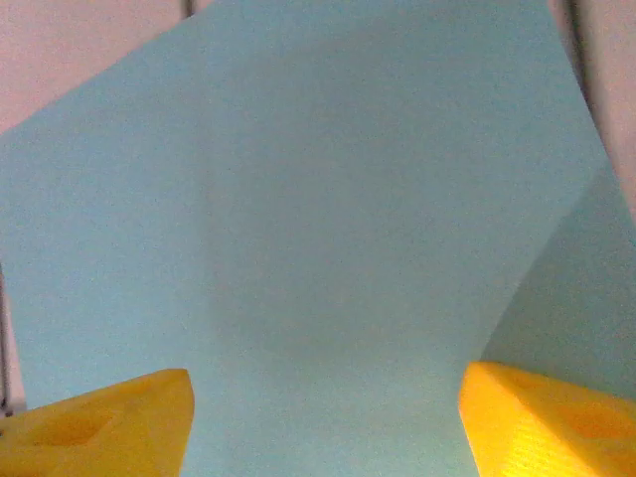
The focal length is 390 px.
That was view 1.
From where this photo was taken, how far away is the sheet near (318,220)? 10.5 cm
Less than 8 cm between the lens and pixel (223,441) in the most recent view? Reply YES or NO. NO
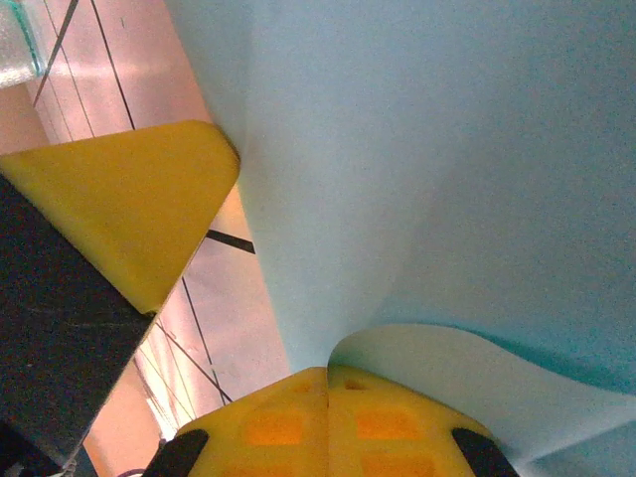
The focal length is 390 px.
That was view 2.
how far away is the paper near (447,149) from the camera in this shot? 5.5 cm
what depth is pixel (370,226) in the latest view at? 7.3 cm
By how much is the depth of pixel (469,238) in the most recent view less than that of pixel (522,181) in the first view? 3.2 cm
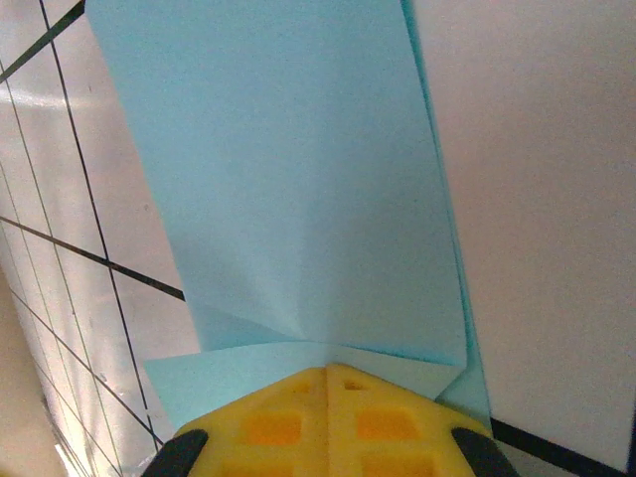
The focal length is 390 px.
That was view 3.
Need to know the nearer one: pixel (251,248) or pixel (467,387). pixel (467,387)
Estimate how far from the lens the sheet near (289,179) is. 8.4 cm
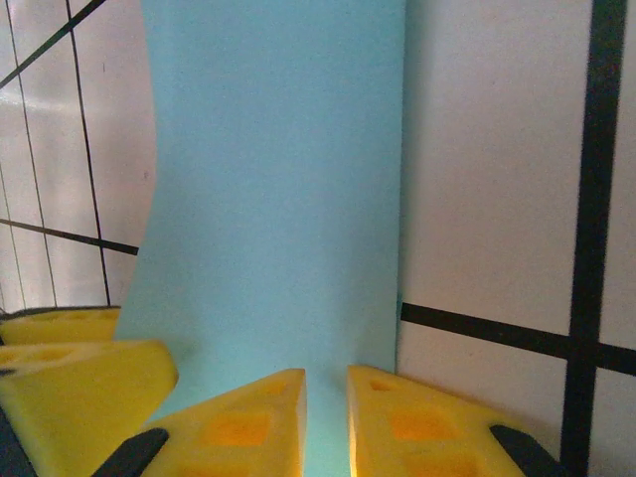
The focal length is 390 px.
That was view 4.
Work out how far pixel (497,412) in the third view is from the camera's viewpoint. 6.6 cm
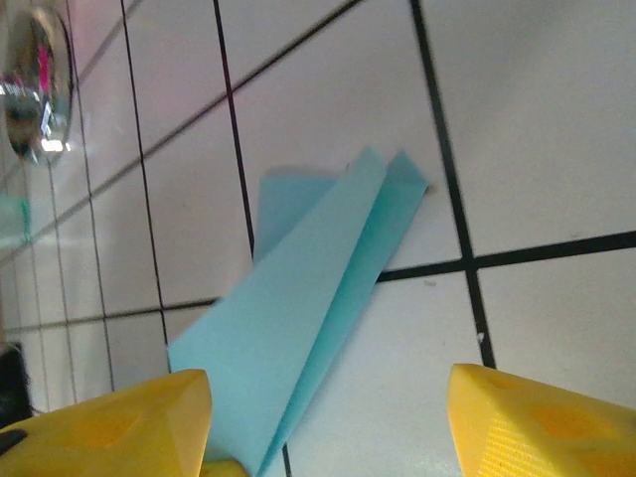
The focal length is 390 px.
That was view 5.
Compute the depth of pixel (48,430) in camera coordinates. 6.5 cm
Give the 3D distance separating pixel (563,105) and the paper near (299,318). 11.4 cm
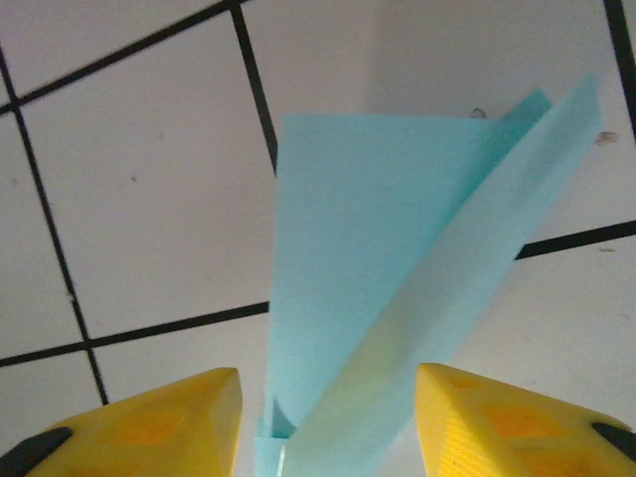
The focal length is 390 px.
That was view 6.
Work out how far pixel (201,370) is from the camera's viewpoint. 14.6 cm
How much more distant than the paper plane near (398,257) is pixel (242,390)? 2.0 cm
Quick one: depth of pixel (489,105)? 11.0 cm
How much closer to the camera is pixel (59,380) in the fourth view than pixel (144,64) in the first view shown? 3.2 cm
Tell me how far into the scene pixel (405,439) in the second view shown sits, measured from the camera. 6.1 cm
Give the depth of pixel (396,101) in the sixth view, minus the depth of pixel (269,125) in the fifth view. -5.8 cm
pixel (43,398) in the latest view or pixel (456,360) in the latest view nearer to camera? pixel (456,360) in the latest view
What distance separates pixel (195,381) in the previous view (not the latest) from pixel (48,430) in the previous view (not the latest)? 2.7 cm
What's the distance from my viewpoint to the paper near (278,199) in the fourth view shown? 10.0 cm
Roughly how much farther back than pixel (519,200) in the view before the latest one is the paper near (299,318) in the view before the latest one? 5.1 cm
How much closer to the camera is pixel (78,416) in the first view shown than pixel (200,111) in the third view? 2.8 cm
